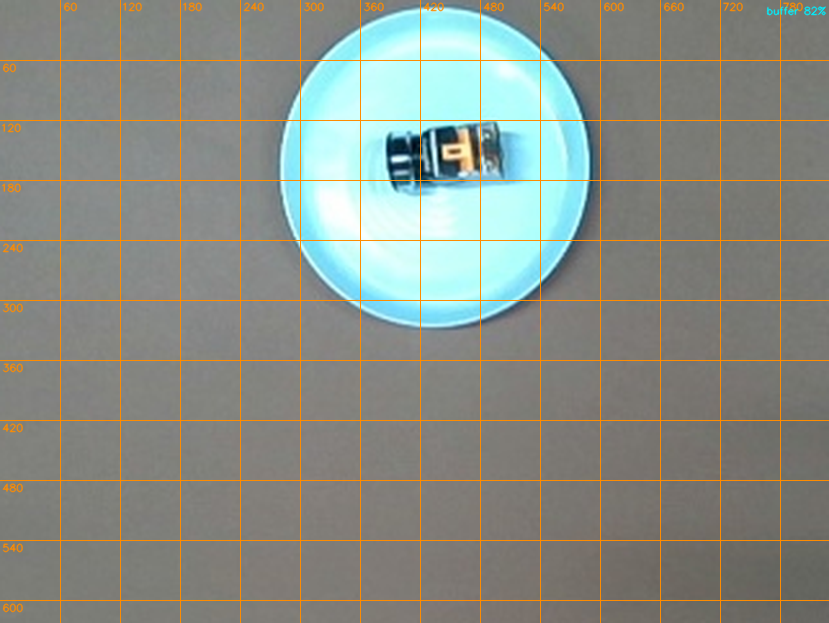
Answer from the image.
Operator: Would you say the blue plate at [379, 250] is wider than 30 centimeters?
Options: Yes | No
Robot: No
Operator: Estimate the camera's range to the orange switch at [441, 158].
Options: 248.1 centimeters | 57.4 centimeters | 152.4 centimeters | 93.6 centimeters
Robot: 57.4 centimeters
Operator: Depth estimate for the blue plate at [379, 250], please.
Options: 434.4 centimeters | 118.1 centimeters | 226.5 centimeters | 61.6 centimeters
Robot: 61.6 centimeters
